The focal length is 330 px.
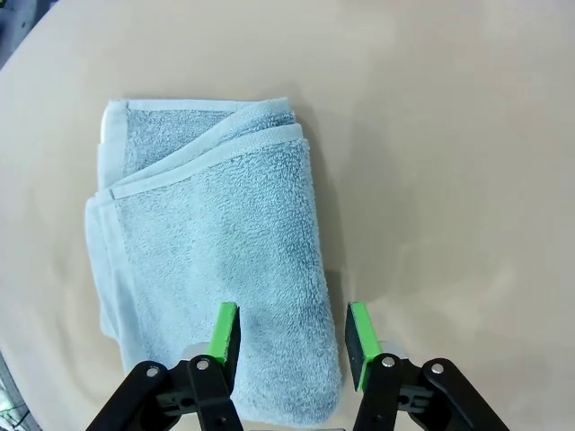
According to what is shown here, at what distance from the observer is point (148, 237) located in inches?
7.44

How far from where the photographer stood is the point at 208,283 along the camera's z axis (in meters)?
0.17

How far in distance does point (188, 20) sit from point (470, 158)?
7.18 inches

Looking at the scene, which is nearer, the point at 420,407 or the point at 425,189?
the point at 420,407

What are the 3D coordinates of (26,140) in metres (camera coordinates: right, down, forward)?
(-0.275, -0.084, 0.254)

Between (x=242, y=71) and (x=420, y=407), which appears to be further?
(x=242, y=71)

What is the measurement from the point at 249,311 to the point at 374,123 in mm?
110

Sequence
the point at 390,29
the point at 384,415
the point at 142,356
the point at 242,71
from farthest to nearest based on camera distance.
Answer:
the point at 142,356 > the point at 242,71 > the point at 390,29 > the point at 384,415

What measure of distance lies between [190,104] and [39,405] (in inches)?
25.31

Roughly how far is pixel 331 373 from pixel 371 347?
64 millimetres

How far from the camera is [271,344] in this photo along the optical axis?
151 millimetres

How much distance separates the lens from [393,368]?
9.1 cm

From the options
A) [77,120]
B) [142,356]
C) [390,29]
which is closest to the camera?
[390,29]

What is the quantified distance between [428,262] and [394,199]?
1.45 inches

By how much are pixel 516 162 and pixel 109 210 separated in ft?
0.79

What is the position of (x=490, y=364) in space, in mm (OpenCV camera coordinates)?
(117, 83, 151)

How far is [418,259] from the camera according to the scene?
0.512 feet

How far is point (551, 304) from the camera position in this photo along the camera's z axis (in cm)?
13.4

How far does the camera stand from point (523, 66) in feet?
0.39

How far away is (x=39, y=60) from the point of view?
0.758ft

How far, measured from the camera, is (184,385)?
8.9 cm

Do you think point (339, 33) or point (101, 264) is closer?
point (339, 33)

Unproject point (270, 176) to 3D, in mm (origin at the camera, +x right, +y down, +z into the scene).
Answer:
(-8, -19, 141)
